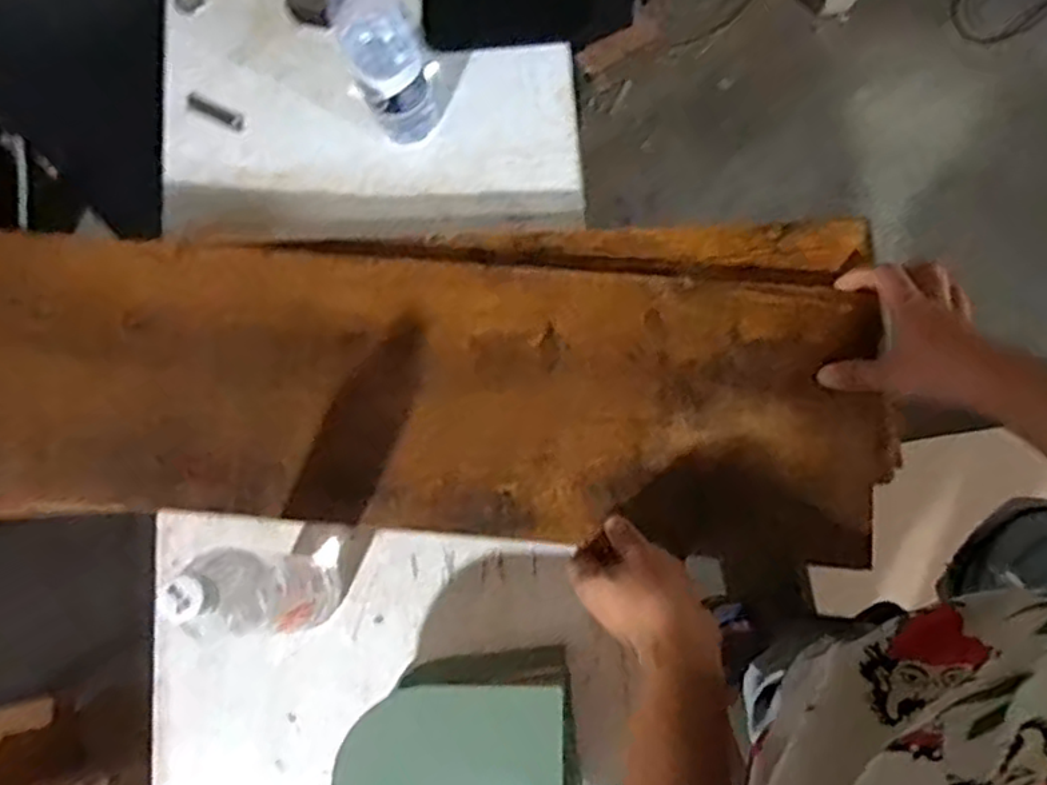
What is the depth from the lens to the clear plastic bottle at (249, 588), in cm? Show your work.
Edges: (158, 600), (342, 586)
True size parallel to the image plane: about 14.0 cm
Apparent size = sqrt((342 - 158)^2 + (600 - 586)^2) = 185 px
Focal length: about 790 px
Distance = focal length * true size / apparent size = 790 * 14.0 / 185 = 59.8 cm
